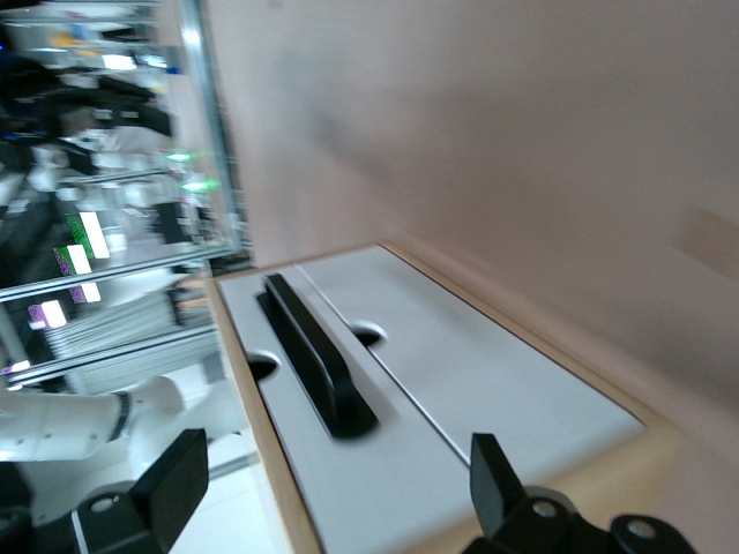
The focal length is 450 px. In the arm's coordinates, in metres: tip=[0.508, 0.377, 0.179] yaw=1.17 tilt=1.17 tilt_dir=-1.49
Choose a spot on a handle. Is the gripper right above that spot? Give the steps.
Handle: pixel (340, 409)
Going straight down, the gripper lands at: (649, 315)
Offset right in the picture ≈ -0.058 m
Offset up in the picture ≈ -0.051 m
Picture right, in the arm's axes = (cos(yaw), sin(yaw)) = (cos(1.17), sin(1.17)) = (0.390, 0.921)
Picture up, in the arm's axes = (-sin(yaw), cos(yaw)) = (-0.921, 0.390)
Move = offset right × picture right + offset up × picture up = -0.058 × (0.390, 0.921) + (-0.051) × (-0.921, 0.390) = (0.024, -0.073) m
Target = tip + move = (0.508, 0.377) + (0.024, -0.073) = (0.532, 0.304) m
Distance to move = √(0.024² + (-0.073)²) = 0.077 m
Lined up (within 0.02 m)? 0.077 ≥ 0.02, so no
